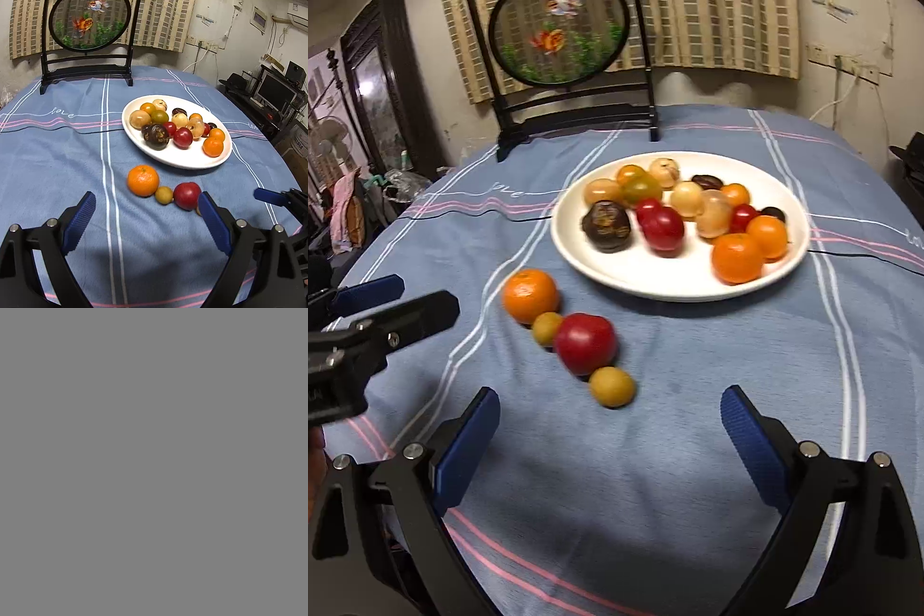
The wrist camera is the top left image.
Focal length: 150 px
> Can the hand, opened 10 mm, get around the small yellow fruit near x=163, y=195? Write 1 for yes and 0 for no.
0
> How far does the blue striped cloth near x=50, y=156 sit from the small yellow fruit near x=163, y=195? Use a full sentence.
From the small yellow fruit near x=163, y=195 to the blue striped cloth near x=50, y=156 it is 207 mm.
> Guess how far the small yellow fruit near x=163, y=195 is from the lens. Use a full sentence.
Measured from the camera, the small yellow fruit near x=163, y=195 is 197 mm away.
